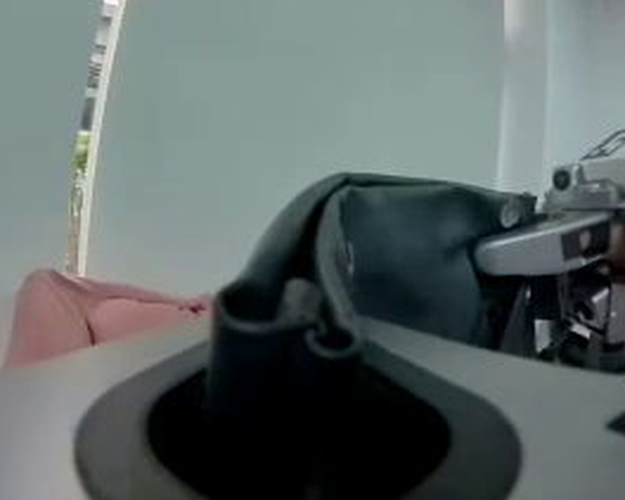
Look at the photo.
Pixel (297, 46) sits 0.82 metres from the camera.
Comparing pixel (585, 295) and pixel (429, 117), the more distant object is pixel (429, 117).
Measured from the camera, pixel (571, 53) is 1.67 metres away.
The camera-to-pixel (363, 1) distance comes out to 0.90 metres.
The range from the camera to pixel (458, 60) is 1.27 metres.
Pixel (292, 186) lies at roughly 0.93 metres from the camera.
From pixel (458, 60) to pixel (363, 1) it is 0.58 metres.
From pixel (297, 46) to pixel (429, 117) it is 0.63 metres.
